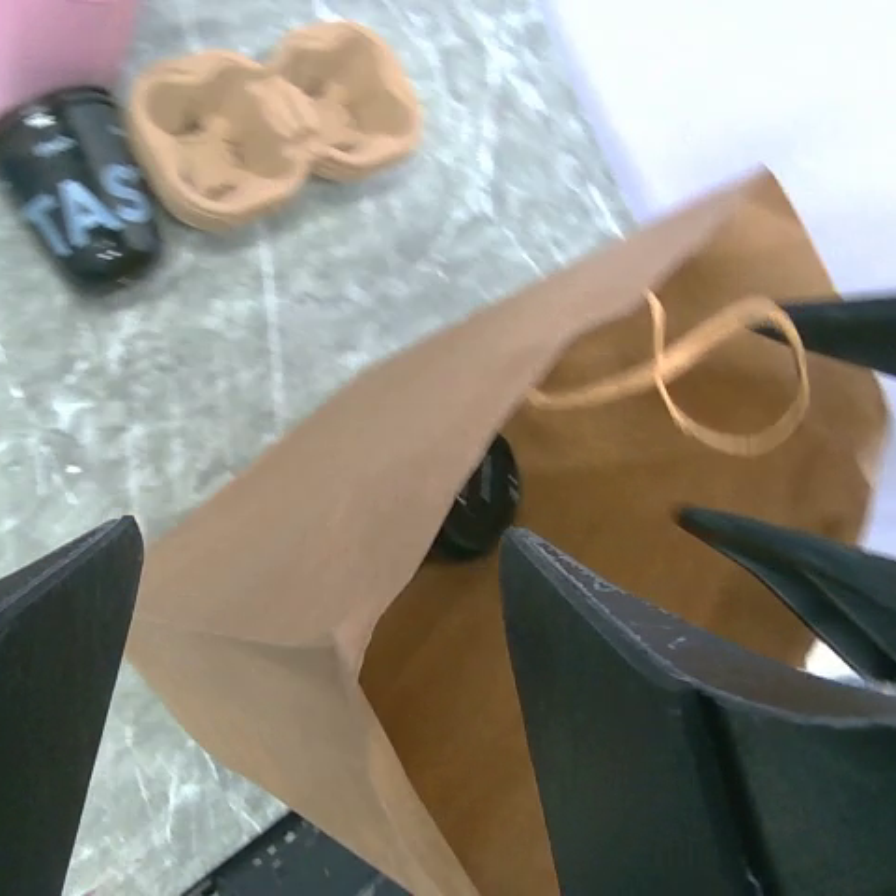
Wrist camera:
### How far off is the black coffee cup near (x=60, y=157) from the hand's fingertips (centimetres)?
Approximately 33.9 cm

